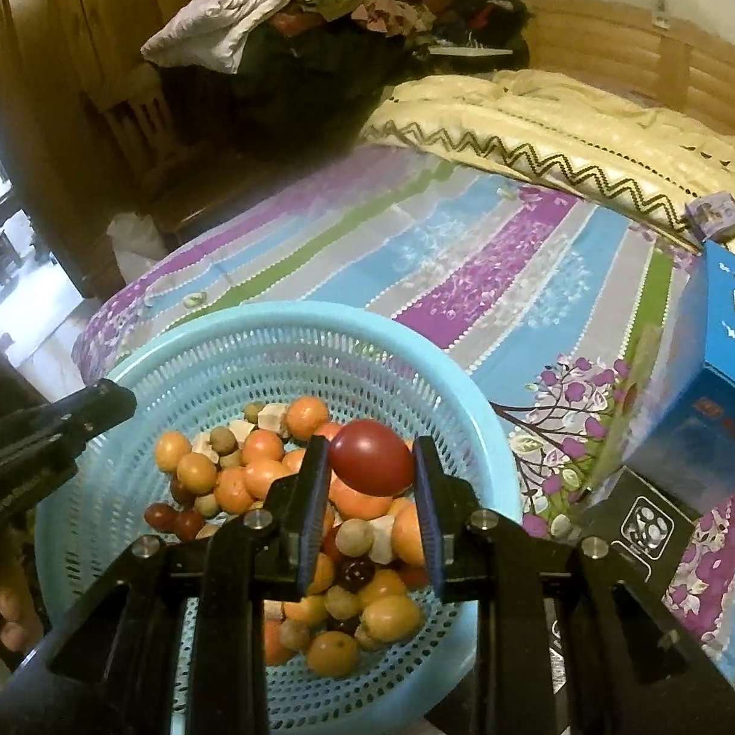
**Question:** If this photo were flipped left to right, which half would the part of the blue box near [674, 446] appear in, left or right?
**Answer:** Left

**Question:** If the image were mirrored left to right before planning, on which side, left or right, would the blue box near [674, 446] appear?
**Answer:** Left

